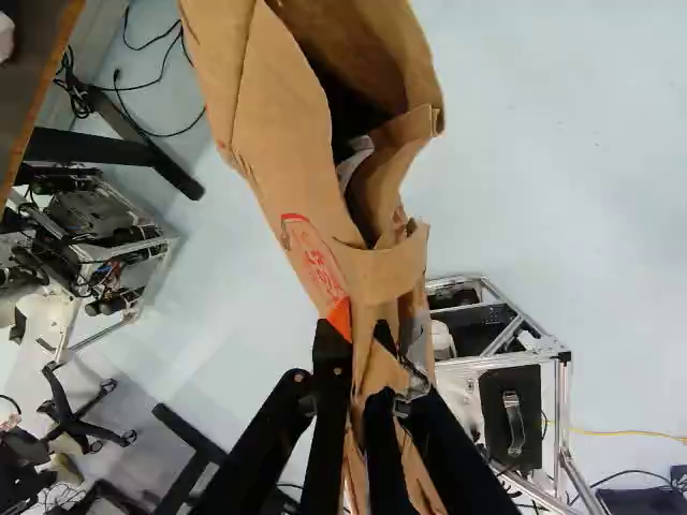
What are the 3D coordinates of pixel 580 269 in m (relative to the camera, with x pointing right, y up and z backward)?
(0.882, -0.003, -0.976)

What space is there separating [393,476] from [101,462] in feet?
8.955

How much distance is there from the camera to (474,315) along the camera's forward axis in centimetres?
73.6

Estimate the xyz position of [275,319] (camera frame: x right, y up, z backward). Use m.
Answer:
(-0.364, -0.237, -1.201)

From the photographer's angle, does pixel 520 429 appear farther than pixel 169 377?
No

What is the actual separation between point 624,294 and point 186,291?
6.176 ft

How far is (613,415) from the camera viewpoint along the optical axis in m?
1.132

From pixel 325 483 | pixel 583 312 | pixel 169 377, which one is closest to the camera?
pixel 325 483

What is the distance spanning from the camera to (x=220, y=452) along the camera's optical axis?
1476 millimetres

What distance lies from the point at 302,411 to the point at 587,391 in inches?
60.50

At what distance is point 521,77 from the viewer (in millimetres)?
820

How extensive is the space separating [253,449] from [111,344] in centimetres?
184.4

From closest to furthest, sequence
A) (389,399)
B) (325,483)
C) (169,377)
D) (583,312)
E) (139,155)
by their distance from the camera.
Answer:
(325,483), (389,399), (139,155), (583,312), (169,377)

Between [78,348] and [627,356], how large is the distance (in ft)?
7.242

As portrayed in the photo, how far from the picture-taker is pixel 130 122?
1.004 meters

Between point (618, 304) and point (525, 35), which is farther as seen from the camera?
point (618, 304)

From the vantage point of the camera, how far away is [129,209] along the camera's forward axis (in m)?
1.027

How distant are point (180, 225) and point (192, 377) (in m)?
0.818

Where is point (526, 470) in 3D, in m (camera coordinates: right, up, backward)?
(0.431, -0.500, -0.619)

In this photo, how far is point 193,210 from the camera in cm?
109.0

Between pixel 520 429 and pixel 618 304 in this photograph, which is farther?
pixel 618 304

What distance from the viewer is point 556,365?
518mm

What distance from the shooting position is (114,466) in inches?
66.86
